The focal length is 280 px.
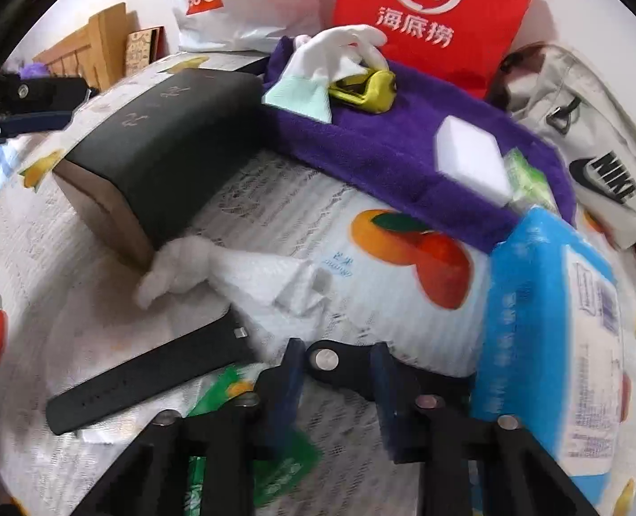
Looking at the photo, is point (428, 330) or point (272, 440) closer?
point (272, 440)

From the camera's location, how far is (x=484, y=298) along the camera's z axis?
0.15 m

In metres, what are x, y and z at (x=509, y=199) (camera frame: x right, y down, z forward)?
(0.136, -0.045, 0.161)

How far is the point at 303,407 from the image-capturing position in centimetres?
11.0

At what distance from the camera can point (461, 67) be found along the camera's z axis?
241mm

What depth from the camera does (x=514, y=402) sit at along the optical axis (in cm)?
7.9

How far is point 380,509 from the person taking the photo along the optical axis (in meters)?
0.09

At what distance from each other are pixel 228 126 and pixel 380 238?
11.2 centimetres

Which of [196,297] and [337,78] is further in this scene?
[337,78]

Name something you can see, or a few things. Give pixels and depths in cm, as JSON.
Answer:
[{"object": "black strap", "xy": [153, 372], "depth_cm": 10.2}, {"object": "crumpled paper tissue", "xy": [265, 278], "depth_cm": 13.2}]

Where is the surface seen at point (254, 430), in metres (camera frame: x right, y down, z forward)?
(-0.019, 0.047, 0.064)

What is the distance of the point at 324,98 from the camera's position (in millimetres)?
207

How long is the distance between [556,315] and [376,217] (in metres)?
0.12

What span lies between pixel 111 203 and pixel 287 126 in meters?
0.12

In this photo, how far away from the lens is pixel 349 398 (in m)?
0.11

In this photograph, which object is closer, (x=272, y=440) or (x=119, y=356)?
(x=272, y=440)

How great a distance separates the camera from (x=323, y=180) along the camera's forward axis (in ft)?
0.60

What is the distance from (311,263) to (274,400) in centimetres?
8.3
